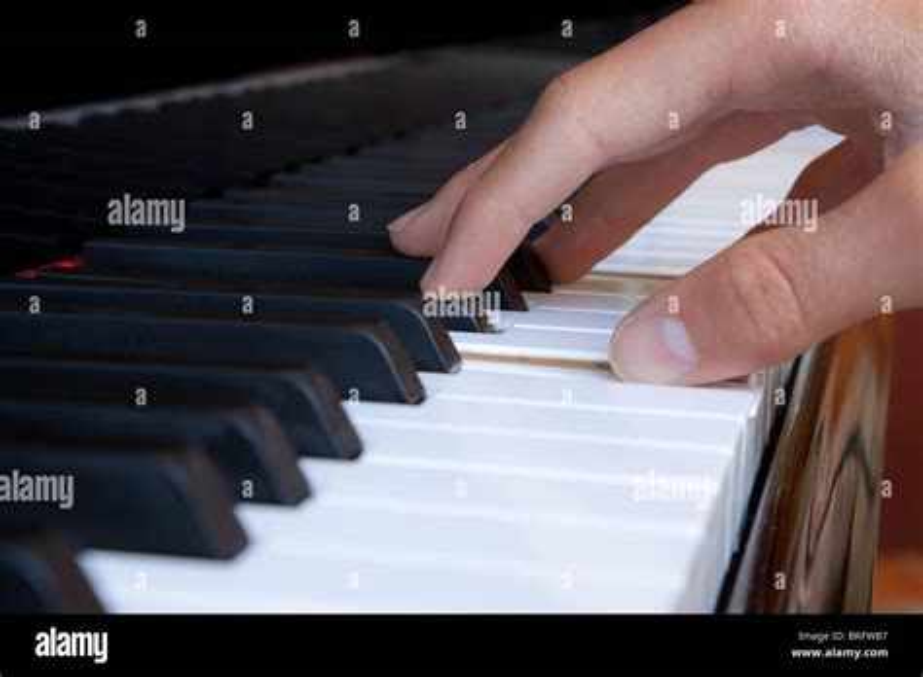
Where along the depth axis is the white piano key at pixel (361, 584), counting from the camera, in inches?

7.1 inches, roughly.

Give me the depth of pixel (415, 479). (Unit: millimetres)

Pixel (415, 479) sits about 201 millimetres away.

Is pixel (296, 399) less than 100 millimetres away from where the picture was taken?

no

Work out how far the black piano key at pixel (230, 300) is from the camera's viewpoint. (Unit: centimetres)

Roughly 23.9 centimetres from the viewpoint.

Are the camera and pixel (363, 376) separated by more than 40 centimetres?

no

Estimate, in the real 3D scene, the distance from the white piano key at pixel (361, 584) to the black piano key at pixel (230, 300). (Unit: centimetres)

Just about 6.6 centimetres.

